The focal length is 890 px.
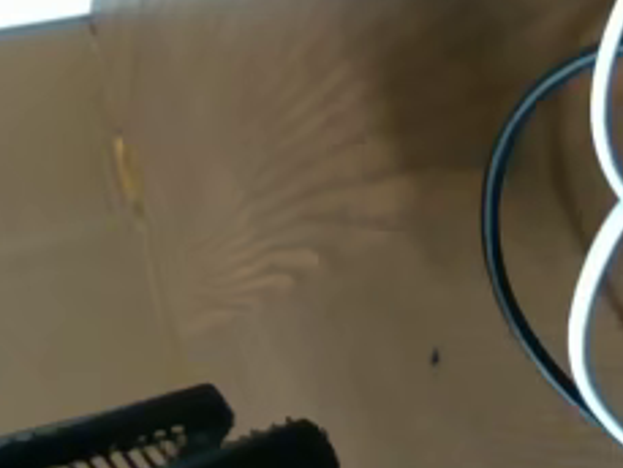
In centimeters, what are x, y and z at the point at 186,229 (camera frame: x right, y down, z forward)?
(-9.7, -0.4, 69.1)

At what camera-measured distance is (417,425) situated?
35.3cm

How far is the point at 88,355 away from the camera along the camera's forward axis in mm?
856

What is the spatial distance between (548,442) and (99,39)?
0.72 m

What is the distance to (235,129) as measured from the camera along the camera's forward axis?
494 mm

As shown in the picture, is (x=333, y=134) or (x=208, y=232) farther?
(x=208, y=232)

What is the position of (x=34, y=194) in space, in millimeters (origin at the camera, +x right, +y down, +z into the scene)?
(-273, -40, 867)

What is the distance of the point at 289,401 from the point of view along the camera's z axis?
0.53 metres

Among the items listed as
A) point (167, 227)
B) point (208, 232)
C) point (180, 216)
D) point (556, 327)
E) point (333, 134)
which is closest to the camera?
point (556, 327)

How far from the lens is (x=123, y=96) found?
0.82 meters

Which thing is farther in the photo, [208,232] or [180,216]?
[180,216]

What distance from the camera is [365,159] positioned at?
336 mm

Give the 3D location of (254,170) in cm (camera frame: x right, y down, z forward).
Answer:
(-3.1, -3.5, 47.9)

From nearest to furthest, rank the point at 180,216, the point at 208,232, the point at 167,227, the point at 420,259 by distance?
the point at 420,259, the point at 208,232, the point at 180,216, the point at 167,227

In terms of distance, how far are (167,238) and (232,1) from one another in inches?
15.16

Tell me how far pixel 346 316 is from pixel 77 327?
20.49 inches

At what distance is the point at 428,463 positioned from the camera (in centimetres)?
35.4

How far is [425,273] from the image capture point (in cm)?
31.2

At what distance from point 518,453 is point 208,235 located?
15.07 inches

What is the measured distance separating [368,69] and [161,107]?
379 mm

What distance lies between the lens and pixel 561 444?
257 mm

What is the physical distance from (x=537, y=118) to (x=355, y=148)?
12.2cm
